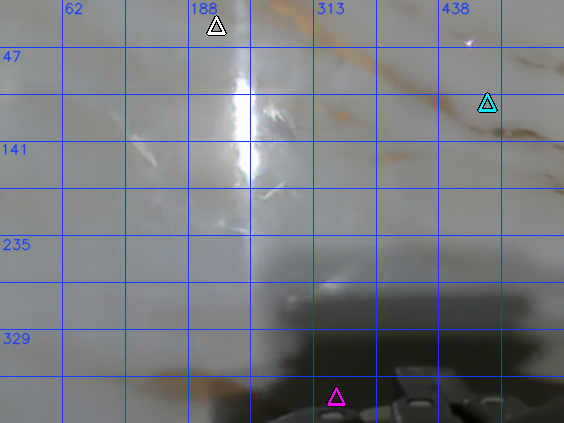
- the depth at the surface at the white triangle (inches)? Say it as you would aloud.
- twelve inches
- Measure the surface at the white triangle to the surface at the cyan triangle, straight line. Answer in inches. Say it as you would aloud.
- four inches
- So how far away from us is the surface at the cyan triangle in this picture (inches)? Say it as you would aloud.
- twelve inches
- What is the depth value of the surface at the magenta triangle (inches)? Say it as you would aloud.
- twelve inches
